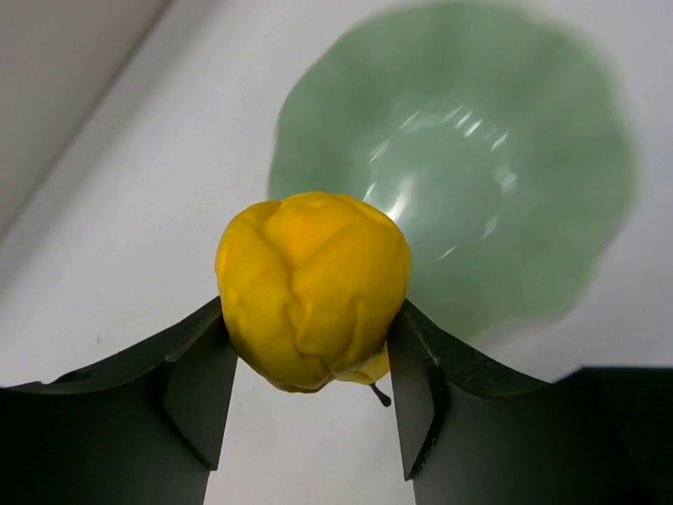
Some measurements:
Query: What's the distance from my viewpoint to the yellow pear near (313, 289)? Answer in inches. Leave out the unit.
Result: 4
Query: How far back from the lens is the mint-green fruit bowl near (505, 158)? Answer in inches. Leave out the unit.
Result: 12
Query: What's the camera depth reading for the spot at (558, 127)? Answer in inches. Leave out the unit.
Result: 11
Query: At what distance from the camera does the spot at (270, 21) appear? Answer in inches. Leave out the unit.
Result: 15
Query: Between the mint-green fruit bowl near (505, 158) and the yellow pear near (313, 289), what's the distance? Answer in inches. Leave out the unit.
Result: 10
